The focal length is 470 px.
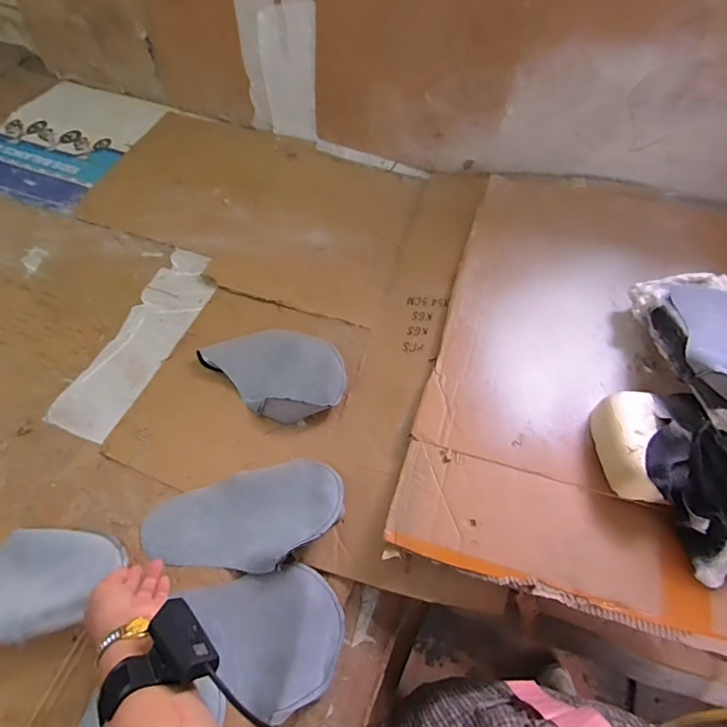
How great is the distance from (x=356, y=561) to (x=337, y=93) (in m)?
0.926

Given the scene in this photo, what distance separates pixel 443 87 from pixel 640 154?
1.352ft

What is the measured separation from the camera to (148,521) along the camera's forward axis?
0.685 meters

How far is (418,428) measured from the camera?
0.691m

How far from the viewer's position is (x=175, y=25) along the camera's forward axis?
1064 millimetres

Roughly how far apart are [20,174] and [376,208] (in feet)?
2.681

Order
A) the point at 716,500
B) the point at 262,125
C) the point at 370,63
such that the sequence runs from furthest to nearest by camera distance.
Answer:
the point at 262,125 > the point at 370,63 > the point at 716,500

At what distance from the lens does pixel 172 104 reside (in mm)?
1216

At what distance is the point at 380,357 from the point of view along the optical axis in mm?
812

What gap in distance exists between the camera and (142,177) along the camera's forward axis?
106.6cm

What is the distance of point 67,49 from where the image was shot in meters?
1.218

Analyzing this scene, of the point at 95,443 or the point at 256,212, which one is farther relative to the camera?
the point at 256,212

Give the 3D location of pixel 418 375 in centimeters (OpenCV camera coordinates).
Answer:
(9.0, 2.0, 77.5)

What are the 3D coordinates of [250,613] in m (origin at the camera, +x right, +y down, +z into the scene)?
(-0.147, 0.328, 0.617)

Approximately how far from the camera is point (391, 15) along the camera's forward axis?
86.1 cm

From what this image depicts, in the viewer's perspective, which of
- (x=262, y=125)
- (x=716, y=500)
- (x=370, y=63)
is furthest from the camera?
(x=262, y=125)

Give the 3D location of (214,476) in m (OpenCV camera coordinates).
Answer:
(-0.229, 0.174, 0.724)

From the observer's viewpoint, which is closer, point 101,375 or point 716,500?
point 716,500

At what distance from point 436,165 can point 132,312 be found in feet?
2.328

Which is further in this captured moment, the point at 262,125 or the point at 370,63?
the point at 262,125

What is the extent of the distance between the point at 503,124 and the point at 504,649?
1.227 m

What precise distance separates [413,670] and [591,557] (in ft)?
2.594

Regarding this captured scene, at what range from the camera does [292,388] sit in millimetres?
760
